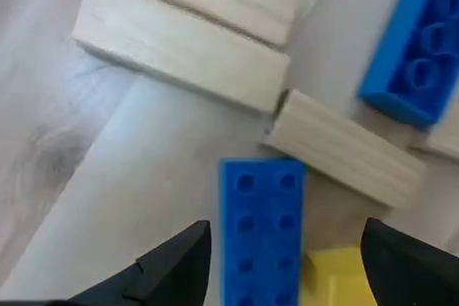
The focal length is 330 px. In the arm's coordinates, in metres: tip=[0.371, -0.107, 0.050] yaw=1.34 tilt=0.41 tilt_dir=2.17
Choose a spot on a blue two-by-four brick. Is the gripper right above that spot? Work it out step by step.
Blue two-by-four brick: pixel (262, 238)
Spot straight below the gripper: (266, 226)
Error right in the picture ≈ -0.001 m
Error up in the picture ≈ -0.004 m
Picture right, in the arm's axes = (cos(yaw), sin(yaw)) = (cos(1.34), sin(1.34)) = (0.229, 0.973)
Picture up, in the arm's axes = (-sin(yaw), cos(yaw)) = (-0.973, 0.229)
Move = error right × picture right + error up × picture up = -0.001 × (0.229, 0.973) + (-0.004) × (-0.973, 0.229) = (0.004, -0.002) m
Target = tip + move = (0.371, -0.107) + (0.004, -0.002) = (0.375, -0.109) m
Length of the move = √(0.004² + (-0.002)²) = 0.004 m
Lined up (within 0.02 m)? 0.004 < 0.02, so yes
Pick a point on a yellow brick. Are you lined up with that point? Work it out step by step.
Yellow brick: pixel (337, 303)
Spot straight below the gripper: (266, 226)
Error right in the picture ≈ 0.028 m
Error up in the picture ≈ -0.030 m
Picture right, in the arm's axes = (cos(yaw), sin(yaw)) = (cos(1.34), sin(1.34)) = (0.229, 0.973)
Picture up, in the arm's axes = (-sin(yaw), cos(yaw)) = (-0.973, 0.229)
Move = error right × picture right + error up × picture up = 0.028 × (0.229, 0.973) + (-0.030) × (-0.973, 0.229) = (0.036, 0.020) m
Target = tip + move = (0.371, -0.107) + (0.036, 0.020) = (0.407, -0.087) m
Length of the move = √(0.036² + 0.020²) = 0.041 m
Lined up (within 0.02 m)? 0.041 ≥ 0.02, so no
